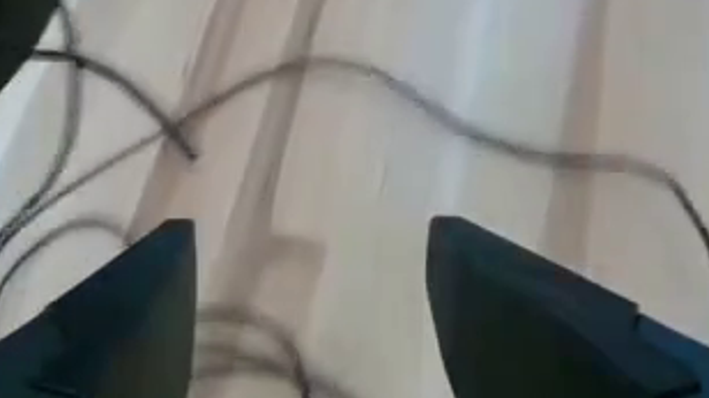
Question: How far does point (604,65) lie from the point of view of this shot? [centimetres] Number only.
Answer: 29.5

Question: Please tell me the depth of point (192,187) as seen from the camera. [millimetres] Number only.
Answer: 312

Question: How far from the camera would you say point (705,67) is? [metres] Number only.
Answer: 0.286

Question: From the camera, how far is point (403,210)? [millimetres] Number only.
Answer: 286

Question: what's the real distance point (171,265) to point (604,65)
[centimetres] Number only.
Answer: 24.6

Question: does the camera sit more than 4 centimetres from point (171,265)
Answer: Yes.

